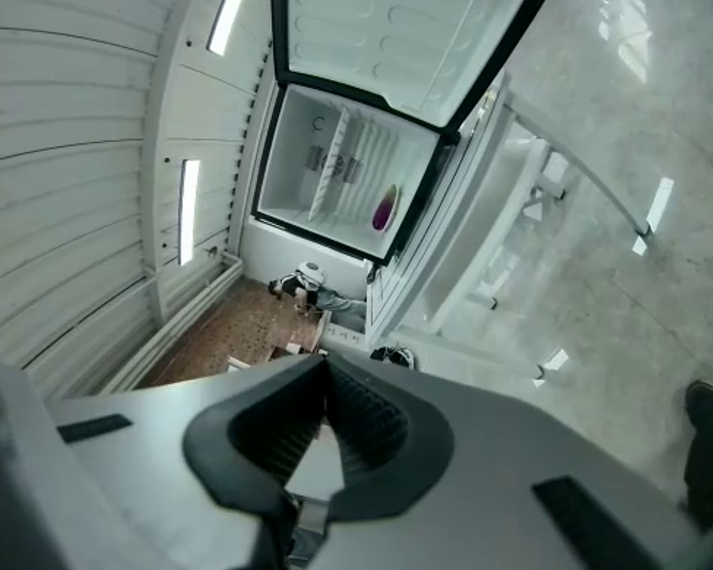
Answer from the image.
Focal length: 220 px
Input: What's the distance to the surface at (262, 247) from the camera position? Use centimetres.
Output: 407.3 centimetres
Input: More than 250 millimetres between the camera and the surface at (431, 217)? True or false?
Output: True
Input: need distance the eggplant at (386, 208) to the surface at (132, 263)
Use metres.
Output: 2.965 metres
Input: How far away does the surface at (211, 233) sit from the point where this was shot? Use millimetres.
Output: 3348 millimetres
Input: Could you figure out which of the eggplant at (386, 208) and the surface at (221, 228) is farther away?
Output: The surface at (221, 228)
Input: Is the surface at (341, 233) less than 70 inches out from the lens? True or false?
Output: True
